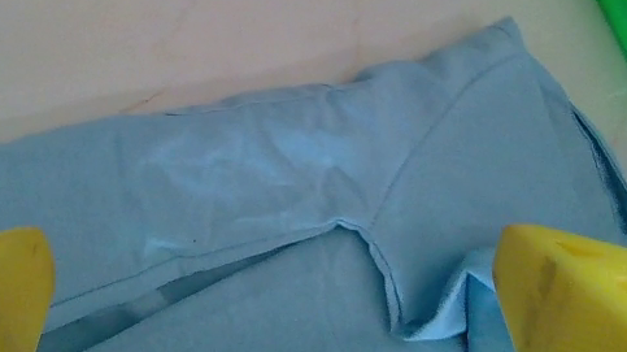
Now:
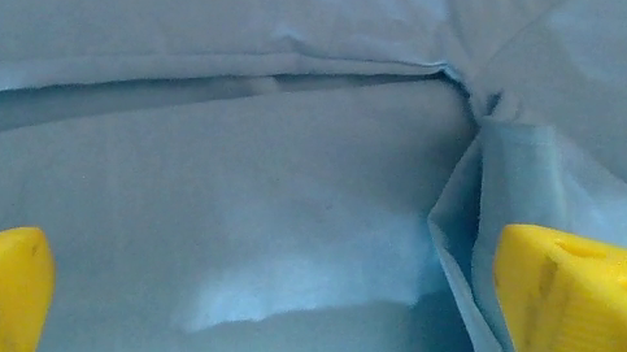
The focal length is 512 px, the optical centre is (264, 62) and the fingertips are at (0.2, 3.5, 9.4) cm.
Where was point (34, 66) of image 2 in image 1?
out of view
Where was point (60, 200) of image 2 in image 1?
out of view
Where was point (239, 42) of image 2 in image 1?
[108, 271]
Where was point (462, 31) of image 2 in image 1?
[352, 174]
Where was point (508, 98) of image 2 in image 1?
[407, 236]
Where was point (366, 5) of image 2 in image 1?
[245, 182]
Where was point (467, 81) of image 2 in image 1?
[365, 228]
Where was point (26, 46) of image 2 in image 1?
out of view
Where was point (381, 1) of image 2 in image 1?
[260, 172]
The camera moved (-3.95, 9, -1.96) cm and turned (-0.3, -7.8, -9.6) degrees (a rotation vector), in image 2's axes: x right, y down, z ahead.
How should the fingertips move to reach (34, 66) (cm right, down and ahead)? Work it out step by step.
Same point in image 1: out of view, so can't triangulate
Depth by eye ~ 21.5 cm
Right of the camera = (x - centre x) * depth / focal length = (34 - 264) * 21.5 / 512 = -9.7 cm
Down from the camera = (y - centre y) * depth / focal length = (66 - 62) * 21.5 / 512 = 0.2 cm
Offset = (right, down, depth) - fingertips = (-9.7, 0.2, 21.5) - (0.2, 3.5, 9.4) = (-9.9, -3.3, 12.1) cm
If I closed now, would that point be between the fingertips? no
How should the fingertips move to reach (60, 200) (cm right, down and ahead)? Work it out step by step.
Same point in image 1: out of view, so can't triangulate
Depth by eye ~ 20.8 cm
Right of the camera = (x - centre x) * depth / focal length = (60 - 264) * 20.8 / 512 = -8.3 cm
Down from the camera = (y - centre y) * depth / focal length = (200 - 62) * 20.8 / 512 = 5.6 cm
Offset = (right, down, depth) - fingertips = (-8.3, 5.6, 20.8) - (0.2, 3.5, 9.4) = (-8.5, 2.1, 11.4) cm
If I closed now, would that point be between the fingertips? no
